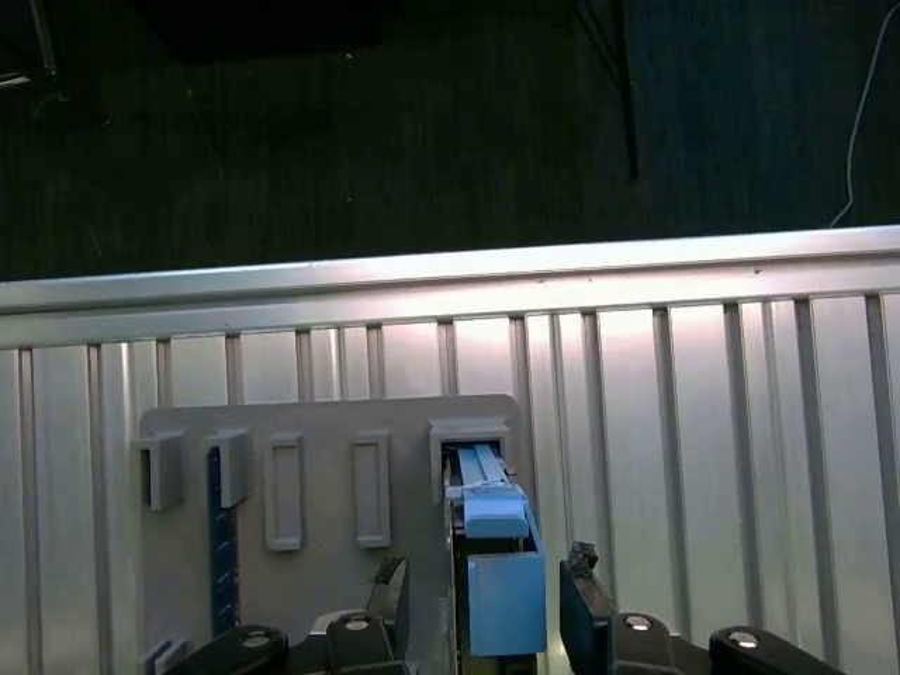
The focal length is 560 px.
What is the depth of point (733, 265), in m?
0.309
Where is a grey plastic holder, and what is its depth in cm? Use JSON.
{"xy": [161, 450], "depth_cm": 27.8}
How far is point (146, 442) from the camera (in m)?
0.277
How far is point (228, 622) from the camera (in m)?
0.284
